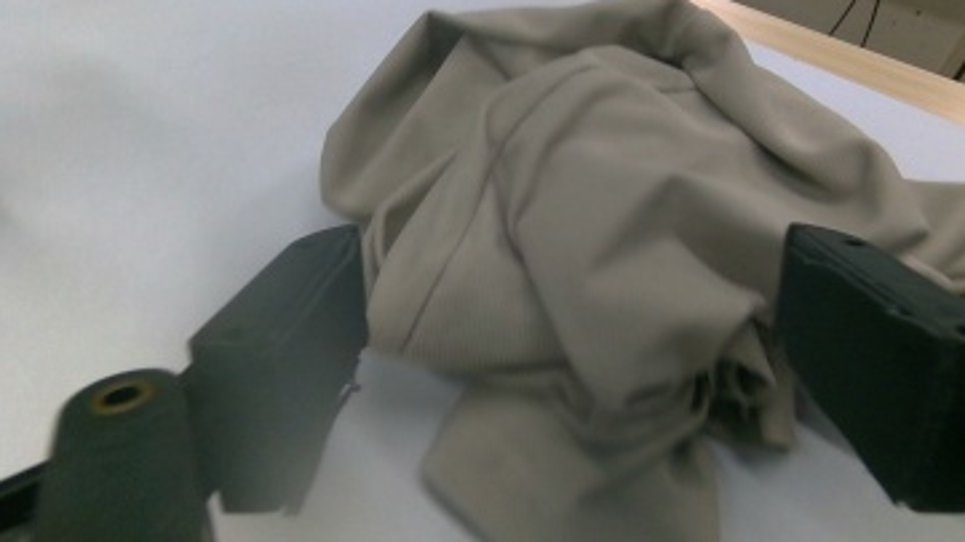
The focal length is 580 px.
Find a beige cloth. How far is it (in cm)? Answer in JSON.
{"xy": [578, 166], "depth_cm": 15.4}
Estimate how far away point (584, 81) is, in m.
0.179
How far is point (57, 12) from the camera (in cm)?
32.5
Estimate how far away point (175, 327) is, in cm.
18.2
